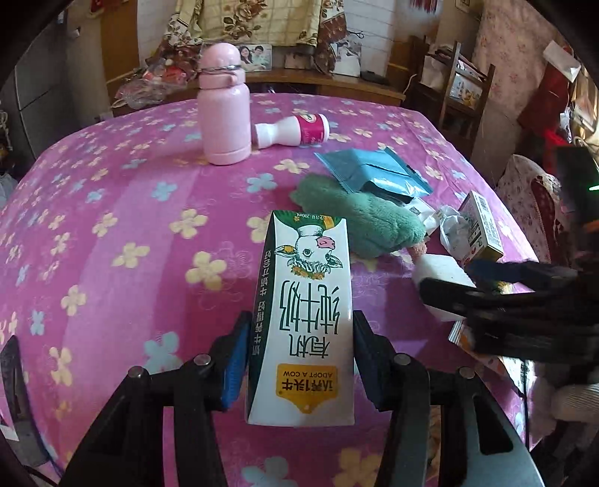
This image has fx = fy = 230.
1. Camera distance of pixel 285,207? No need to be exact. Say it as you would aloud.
Two hundred forty millimetres
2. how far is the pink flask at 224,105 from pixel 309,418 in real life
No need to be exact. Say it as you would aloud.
Two hundred ninety-six millimetres
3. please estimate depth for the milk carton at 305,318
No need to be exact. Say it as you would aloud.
One hundred four millimetres
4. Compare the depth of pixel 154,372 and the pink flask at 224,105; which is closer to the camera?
Pixel 154,372
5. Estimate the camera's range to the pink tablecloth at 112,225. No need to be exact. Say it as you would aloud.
Two hundred ten millimetres
